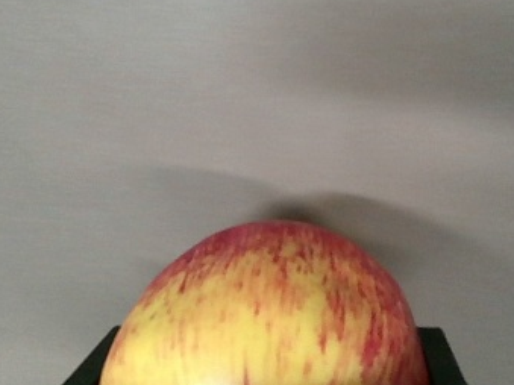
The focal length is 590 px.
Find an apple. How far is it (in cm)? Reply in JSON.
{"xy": [266, 382], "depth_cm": 10.6}
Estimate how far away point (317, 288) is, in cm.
11.9
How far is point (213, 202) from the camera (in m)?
0.176
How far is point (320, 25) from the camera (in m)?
0.158
